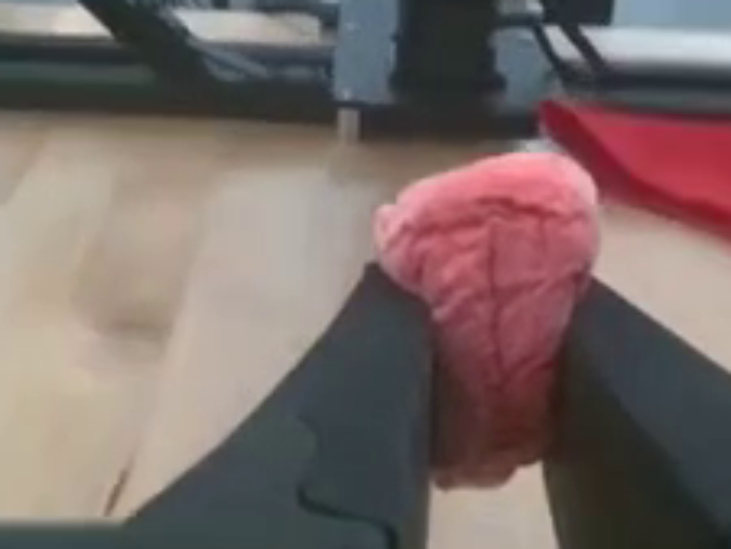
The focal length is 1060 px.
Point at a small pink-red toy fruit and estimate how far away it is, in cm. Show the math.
Pixel: (488, 303)
Endpoints: (471, 164), (545, 450)
Span in the image = sqrt((545 - 471)^2 + (450 - 164)^2) = 295 px
Actual span ≈ 2.8 cm
Distance = focal length * actual span / span in the image = 1060 * 2.8 / 295 = 10.1 cm
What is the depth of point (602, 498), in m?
0.081
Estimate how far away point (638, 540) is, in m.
0.074
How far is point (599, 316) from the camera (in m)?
0.092
